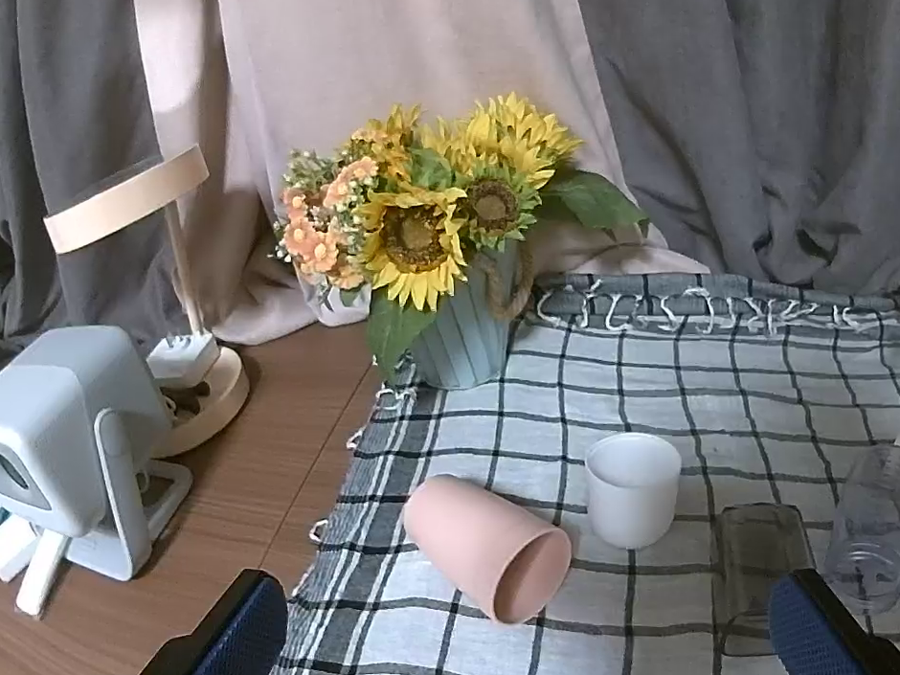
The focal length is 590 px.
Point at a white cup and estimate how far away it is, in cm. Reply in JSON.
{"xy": [630, 489], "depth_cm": 37.9}
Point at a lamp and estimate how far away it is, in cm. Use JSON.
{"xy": [181, 351], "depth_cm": 59.2}
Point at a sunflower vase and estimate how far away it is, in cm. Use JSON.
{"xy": [459, 323], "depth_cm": 52.9}
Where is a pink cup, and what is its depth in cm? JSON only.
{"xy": [487, 546], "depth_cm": 35.1}
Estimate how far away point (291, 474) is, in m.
0.51
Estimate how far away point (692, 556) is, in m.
0.41
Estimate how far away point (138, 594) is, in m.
0.40
